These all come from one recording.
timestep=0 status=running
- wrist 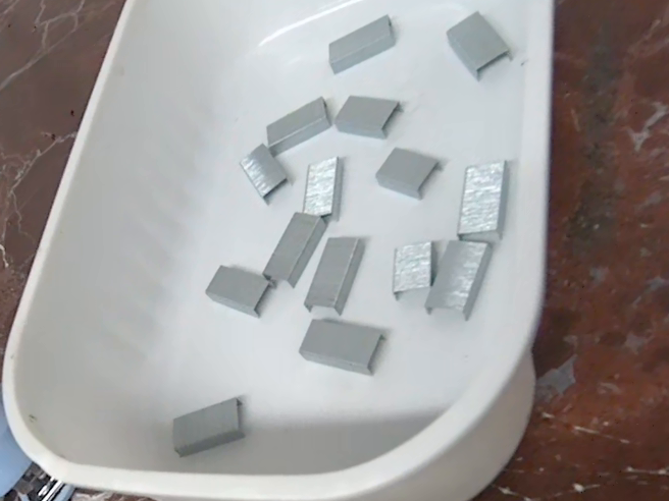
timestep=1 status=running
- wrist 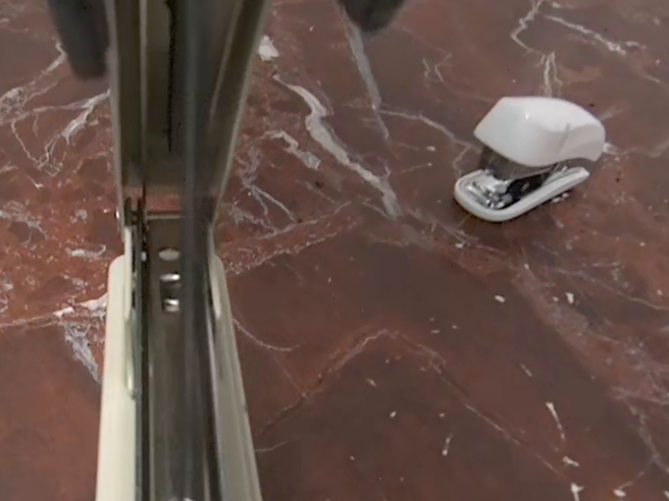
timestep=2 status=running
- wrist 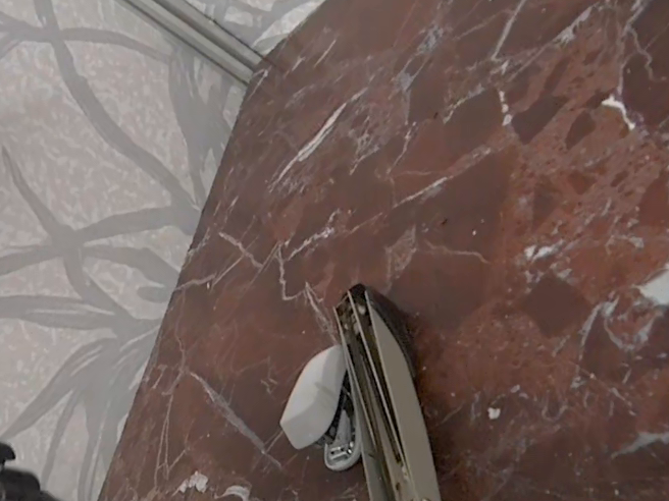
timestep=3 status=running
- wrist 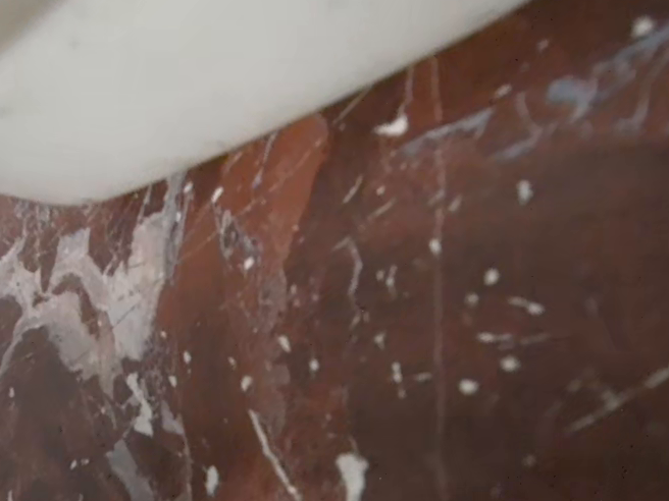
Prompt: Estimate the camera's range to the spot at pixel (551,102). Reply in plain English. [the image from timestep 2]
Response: The camera is 38 cm from the spot at pixel (551,102).

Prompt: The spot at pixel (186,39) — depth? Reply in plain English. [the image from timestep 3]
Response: Its depth is about 8 cm.

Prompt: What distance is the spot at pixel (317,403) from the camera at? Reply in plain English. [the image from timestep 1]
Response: Maybe 22 cm.

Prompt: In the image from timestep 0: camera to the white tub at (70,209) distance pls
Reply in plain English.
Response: 25 cm or so.

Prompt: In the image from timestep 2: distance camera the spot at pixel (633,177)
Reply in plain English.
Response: About 32 cm.

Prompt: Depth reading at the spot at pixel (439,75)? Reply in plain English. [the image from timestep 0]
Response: I'd estimate 29 cm.

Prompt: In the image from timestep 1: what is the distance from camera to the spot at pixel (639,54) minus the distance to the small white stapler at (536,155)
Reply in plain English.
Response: Something like 15 cm.

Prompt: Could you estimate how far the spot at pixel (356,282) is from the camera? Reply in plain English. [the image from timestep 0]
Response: Roughly 25 cm from the viewpoint.

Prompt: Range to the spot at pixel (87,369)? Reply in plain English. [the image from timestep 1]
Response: It's 22 cm away.

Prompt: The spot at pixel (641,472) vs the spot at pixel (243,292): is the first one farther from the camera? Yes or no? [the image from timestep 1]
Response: No

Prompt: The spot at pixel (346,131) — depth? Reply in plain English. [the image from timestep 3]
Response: Around 11 cm.

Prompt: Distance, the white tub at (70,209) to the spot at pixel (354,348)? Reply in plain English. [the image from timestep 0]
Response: approx 11 cm

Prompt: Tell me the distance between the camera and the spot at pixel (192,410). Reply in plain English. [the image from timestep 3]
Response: That's 12 cm.

